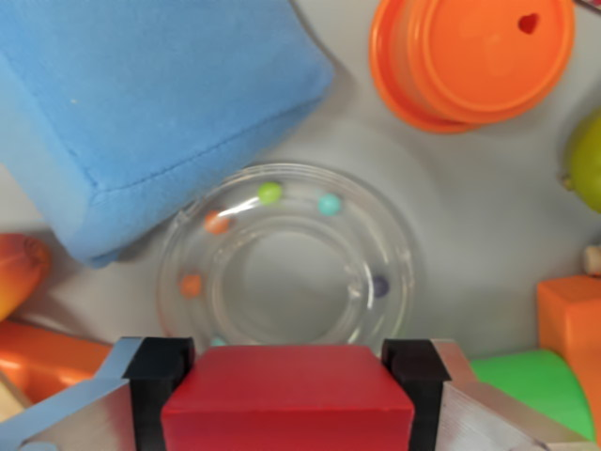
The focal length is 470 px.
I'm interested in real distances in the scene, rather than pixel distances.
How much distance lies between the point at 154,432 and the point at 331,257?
0.273 ft

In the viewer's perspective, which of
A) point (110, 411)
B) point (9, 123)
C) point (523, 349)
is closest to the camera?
point (110, 411)

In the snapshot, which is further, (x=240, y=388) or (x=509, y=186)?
(x=509, y=186)

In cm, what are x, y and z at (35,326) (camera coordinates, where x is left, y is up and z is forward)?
(9.4, -3.4, 16.6)

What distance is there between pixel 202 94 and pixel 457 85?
63mm

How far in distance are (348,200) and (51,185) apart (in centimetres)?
8.6

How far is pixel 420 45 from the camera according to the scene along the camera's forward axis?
0.377ft

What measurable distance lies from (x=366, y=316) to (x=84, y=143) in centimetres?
10.5

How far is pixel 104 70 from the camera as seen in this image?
105 mm

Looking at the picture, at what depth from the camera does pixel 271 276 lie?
0.537 ft

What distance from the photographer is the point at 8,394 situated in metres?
0.13

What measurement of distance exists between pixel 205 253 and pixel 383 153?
68 millimetres

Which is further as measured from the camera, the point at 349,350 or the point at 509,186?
the point at 509,186

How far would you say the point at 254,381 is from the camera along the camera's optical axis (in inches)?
3.91

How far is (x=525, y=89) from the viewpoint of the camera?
117 millimetres

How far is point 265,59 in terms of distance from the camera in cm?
12.6

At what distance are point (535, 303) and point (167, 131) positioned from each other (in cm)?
13.7

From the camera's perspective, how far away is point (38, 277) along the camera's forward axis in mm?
143

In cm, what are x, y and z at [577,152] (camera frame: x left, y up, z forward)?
(-7.7, 2.1, 13.7)

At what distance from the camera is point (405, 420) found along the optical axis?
9.0 cm

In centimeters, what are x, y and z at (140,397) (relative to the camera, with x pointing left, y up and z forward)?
(3.2, -3.3, 9.3)

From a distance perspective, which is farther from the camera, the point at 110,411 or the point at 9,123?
the point at 9,123

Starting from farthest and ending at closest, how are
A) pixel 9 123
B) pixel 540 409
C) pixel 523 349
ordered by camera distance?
pixel 523 349 > pixel 540 409 > pixel 9 123
